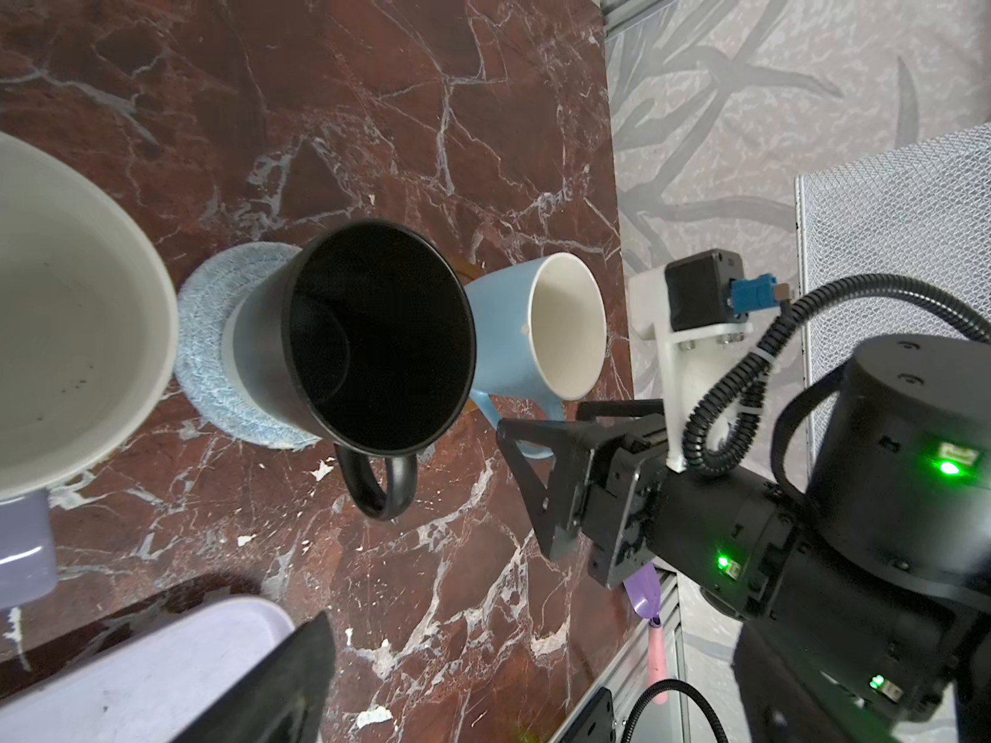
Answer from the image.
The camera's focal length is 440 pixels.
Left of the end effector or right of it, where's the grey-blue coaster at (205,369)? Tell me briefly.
Left for the grey-blue coaster at (205,369).

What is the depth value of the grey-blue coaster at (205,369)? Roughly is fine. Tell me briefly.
It's about 22 centimeters away.

